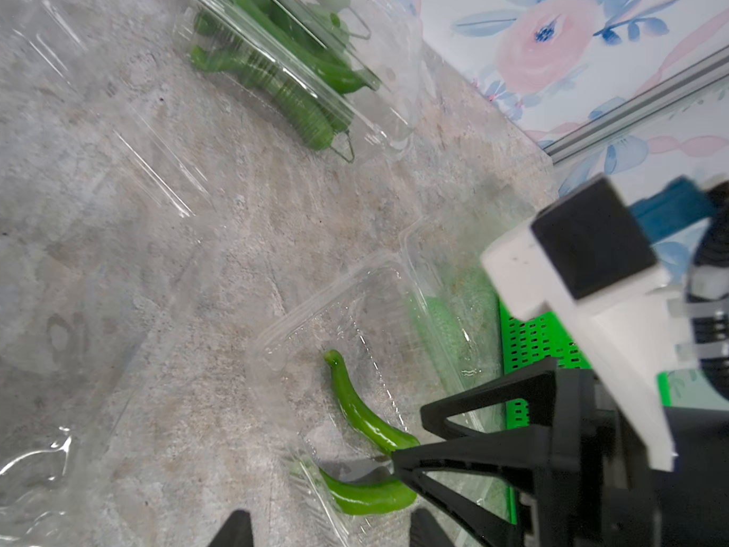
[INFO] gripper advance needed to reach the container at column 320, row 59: 22.5 cm
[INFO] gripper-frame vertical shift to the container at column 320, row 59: up by 12.7 cm
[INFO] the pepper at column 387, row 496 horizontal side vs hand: right
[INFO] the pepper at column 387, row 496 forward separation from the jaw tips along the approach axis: 9.4 cm
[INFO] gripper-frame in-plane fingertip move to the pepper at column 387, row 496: right by 3.6 cm and down by 11.0 cm
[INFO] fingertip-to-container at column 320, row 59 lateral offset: left by 0.8 cm
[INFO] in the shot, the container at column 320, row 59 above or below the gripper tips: above
